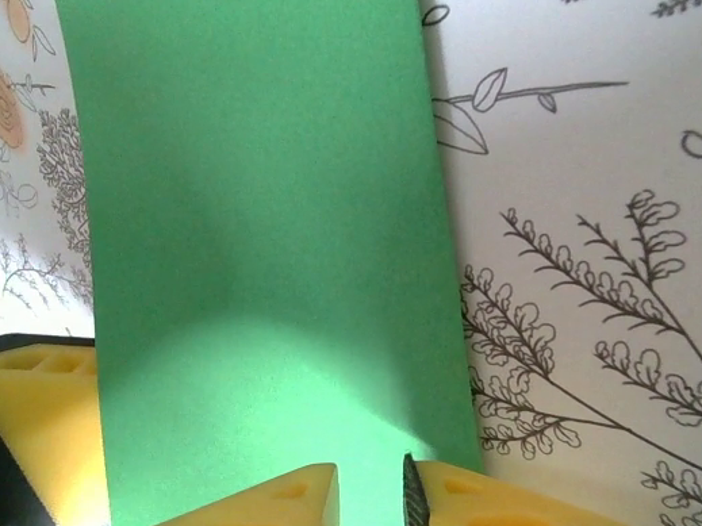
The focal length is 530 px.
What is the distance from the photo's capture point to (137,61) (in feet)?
0.367

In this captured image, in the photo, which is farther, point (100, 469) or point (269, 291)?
point (100, 469)

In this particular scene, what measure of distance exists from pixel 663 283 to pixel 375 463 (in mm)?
67

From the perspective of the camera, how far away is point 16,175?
19.1 cm

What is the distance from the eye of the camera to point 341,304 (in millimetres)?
97

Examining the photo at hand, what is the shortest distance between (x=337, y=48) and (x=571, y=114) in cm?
3.7

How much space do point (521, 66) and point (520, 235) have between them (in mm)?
22

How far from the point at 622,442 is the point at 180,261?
9.3cm

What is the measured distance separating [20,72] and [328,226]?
12.3 cm

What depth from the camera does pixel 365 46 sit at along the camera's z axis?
78 mm

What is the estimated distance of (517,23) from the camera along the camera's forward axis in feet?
0.209

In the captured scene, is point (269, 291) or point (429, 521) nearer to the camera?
point (429, 521)

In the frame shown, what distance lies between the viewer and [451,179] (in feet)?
0.252

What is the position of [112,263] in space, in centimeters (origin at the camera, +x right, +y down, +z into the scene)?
(-5.6, 0.0, 12.5)

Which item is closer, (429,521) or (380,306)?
(429,521)

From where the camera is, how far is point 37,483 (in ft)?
0.460

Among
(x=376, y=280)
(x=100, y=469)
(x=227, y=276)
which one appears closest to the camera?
(x=376, y=280)

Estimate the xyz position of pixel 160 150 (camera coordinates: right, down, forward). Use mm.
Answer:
(-41, -24, 115)

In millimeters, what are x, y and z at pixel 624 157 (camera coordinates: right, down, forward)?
(32, -12, 61)

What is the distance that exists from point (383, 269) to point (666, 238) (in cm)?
4.3

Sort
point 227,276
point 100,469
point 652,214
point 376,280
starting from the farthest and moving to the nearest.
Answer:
point 100,469
point 227,276
point 376,280
point 652,214

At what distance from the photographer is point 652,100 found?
0.187 feet

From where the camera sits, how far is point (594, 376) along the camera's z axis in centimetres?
7.3
